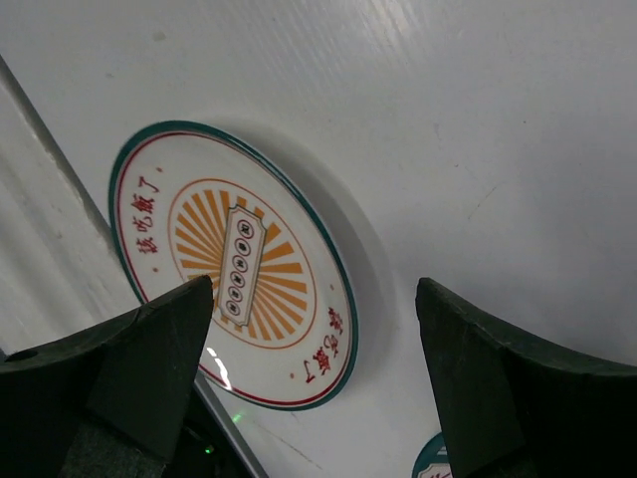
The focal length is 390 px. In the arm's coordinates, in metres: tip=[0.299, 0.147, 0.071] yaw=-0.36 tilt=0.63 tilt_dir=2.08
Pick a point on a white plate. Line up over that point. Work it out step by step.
White plate: pixel (200, 204)
Going straight down, the gripper lands at: (372, 228)
Offset right in the picture ≈ -0.119 m
Offset up in the picture ≈ -0.012 m (measured parallel to the ground, though from here the point appears above the landing spot)
Picture right, in the arm's axes = (cos(yaw), sin(yaw)) = (cos(-0.36), sin(-0.36)) = (0.936, -0.352)
Picture up, in the arm's axes = (-sin(yaw), cos(yaw)) = (0.352, 0.936)
Move = offset right × picture right + offset up × picture up = -0.119 × (0.936, -0.352) + (-0.012) × (0.352, 0.936) = (-0.116, 0.031) m
Goal = tip + move = (0.299, 0.147) + (-0.116, 0.031) = (0.183, 0.178) m
Distance to move = √((-0.116)² + 0.031²) = 0.120 m
Lined up before moving (within 0.02 m)? 0.120 ≥ 0.02, so no
